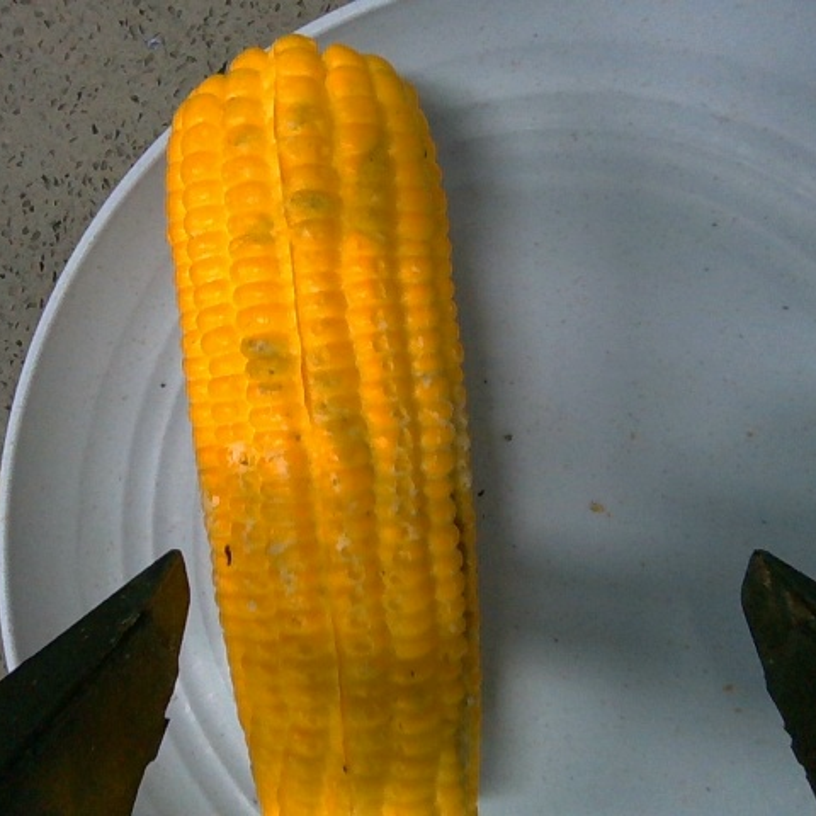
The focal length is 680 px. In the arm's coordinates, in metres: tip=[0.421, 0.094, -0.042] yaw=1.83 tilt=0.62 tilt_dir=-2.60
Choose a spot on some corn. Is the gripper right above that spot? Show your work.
Corn: at (320, 427)
Going straight down, the gripper lands at: (455, 561)
Offset right in the image ~ -0.020 m
Offset up in the image ~ 0.021 m
Image right, in the arm's axes = (cos(yaw), sin(yaw)) = (cos(1.83), sin(1.83)) = (-0.256, 0.967)
Image up, in the arm's axes = (-sin(yaw), cos(yaw)) = (-0.967, -0.256)
Move = offset right * image right + offset up * image up = -0.020 * (-0.256, 0.967) + 0.021 * (-0.967, -0.256) = (-0.015, -0.025) m
Goal = tip + move = (0.421, 0.094) + (-0.015, -0.025) = (0.406, 0.069) m
Length of the move = sqrt((-0.015)**2 + (-0.025)**2) = 0.029 m
Lined up (within 0.02 m)? 0.029 >= 0.02, so no
